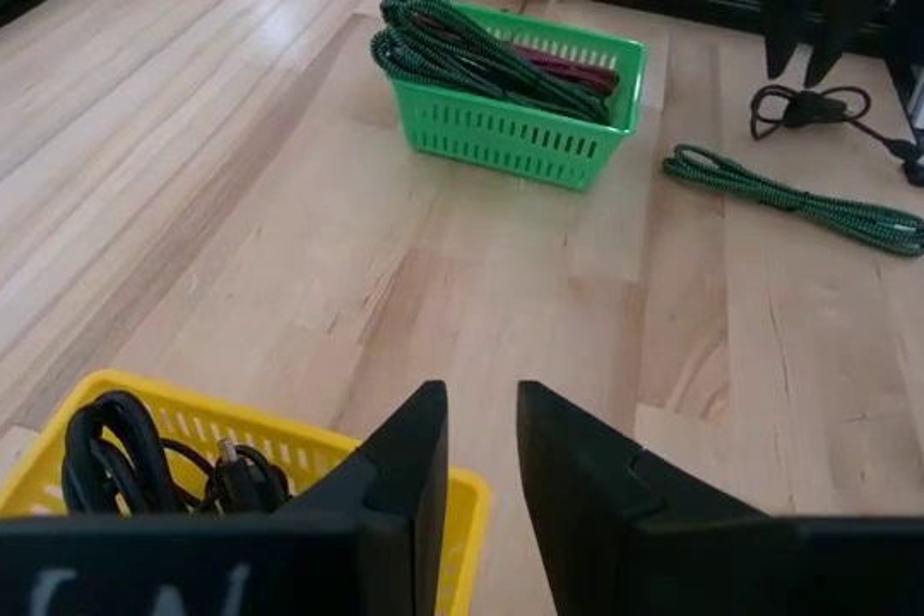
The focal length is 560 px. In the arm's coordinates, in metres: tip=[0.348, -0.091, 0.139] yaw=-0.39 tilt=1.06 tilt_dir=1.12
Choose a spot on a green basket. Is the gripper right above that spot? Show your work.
Green basket: at (502, 136)
Going straight down, the gripper lands at: (424, 596)
Offset right in the picture ~ 0.041 m
Offset up in the picture ~ 0.251 m
Picture right, in the arm's axes = (cos(yaw), sin(yaw)) = (cos(-0.39), sin(-0.39)) = (0.925, -0.380)
Picture up, in the arm's axes = (-sin(yaw), cos(yaw)) = (0.380, 0.925)
Move = offset right * picture right + offset up * picture up = 0.041 * (0.925, -0.380) + 0.251 * (0.380, 0.925) = (0.133, 0.217) m
Target = tip + move = (0.348, -0.091) + (0.133, 0.217) = (0.481, 0.126) m
Length of the move = sqrt(0.133**2 + 0.217**2) = 0.255 m
Lined up (within 0.02 m)? 0.255 >= 0.02, so no
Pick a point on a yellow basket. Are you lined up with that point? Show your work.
Yellow basket: at (197, 420)
Going straight down, the gripper lands at: (424, 596)
Offset right in the picture ~ -0.088 m
Offset up in the picture ~ 0.045 m
Picture right, in the arm's axes = (cos(yaw), sin(yaw)) = (cos(-0.39), sin(-0.39)) = (0.925, -0.380)
Picture up, in the arm's axes = (-sin(yaw), cos(yaw)) = (0.380, 0.925)
Move = offset right * picture right + offset up * picture up = -0.088 * (0.925, -0.380) + 0.045 * (0.380, 0.925) = (-0.064, 0.075) m
Target = tip + move = (0.348, -0.091) + (-0.064, 0.075) = (0.284, -0.016) m
Length of the move = sqrt((-0.064)**2 + 0.075**2) = 0.099 m
Lined up (within 0.02 m)? 0.099 >= 0.02, so no
